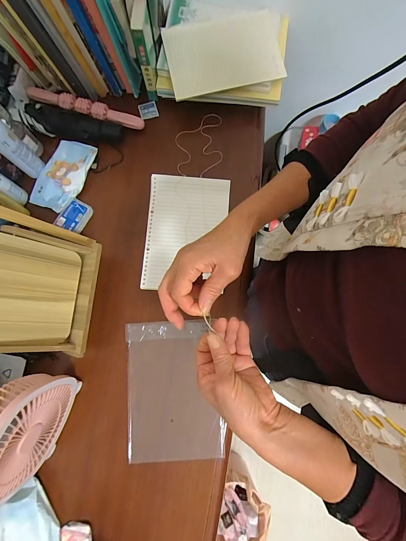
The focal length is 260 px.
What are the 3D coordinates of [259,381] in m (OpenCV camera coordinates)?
(0.063, 0.125, 0.290)

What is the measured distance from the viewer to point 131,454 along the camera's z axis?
487 millimetres

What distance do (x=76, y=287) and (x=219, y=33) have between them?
0.645 metres

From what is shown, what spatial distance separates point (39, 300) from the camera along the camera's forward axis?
1.454ft

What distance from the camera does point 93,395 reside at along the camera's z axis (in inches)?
20.44

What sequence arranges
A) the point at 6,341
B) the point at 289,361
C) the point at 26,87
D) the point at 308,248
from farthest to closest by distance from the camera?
the point at 26,87, the point at 6,341, the point at 289,361, the point at 308,248

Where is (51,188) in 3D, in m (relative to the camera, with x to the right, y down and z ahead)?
(-0.334, -0.182, 0.572)

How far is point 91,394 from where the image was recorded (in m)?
0.519

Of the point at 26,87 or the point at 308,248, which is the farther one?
the point at 26,87

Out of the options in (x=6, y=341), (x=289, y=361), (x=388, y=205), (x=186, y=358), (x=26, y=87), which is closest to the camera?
(x=388, y=205)

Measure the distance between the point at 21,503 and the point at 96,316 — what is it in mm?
330

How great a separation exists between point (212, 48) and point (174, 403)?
78.9 centimetres

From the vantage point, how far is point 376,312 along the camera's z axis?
189 mm

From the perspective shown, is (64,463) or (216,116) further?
(216,116)

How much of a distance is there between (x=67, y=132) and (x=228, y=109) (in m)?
0.377

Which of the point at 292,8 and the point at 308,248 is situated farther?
the point at 292,8

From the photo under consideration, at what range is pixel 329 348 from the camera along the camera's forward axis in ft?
0.881

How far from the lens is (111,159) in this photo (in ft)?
1.988

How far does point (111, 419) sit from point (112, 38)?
76.4 cm

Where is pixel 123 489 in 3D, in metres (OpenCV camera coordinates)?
(-0.146, 0.403, 0.476)

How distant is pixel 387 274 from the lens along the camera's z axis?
17.9 centimetres

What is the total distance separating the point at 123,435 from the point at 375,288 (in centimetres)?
52.9

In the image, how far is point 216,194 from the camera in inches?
22.92
